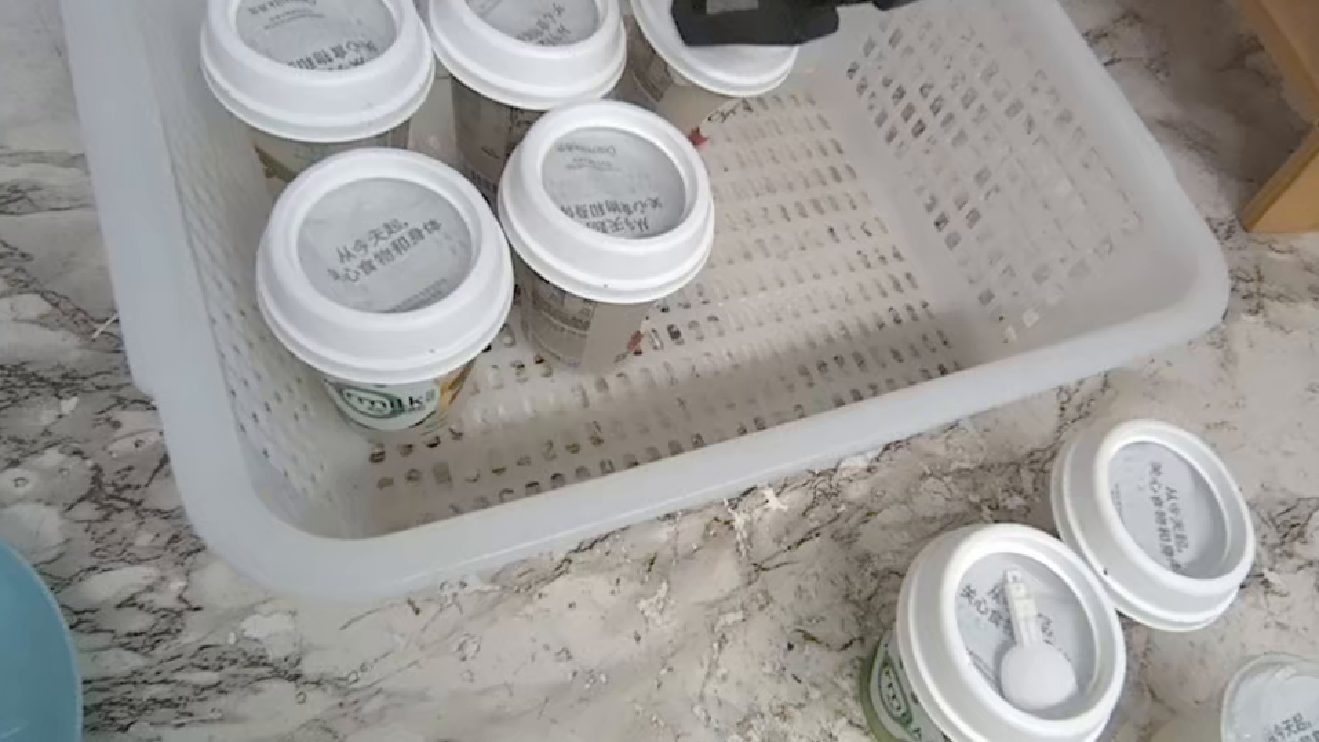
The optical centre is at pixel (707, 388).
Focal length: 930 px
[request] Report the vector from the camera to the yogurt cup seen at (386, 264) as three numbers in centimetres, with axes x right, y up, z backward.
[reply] (-9.6, 4.0, -26.2)
